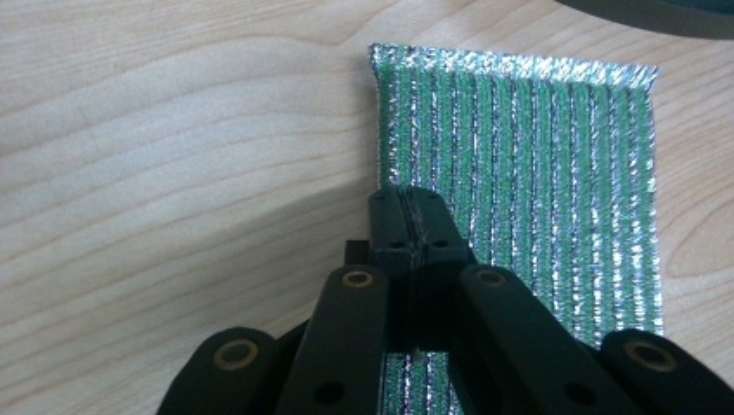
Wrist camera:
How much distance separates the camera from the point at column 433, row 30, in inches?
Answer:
about 5.1 inches
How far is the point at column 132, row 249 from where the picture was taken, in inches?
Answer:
about 4.3 inches
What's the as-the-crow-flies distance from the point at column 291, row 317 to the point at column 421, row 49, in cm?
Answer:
about 8.7 centimetres
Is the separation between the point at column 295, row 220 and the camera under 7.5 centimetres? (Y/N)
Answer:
N
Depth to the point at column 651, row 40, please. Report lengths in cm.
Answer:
about 14.6 centimetres
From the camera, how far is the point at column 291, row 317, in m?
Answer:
about 0.113 metres
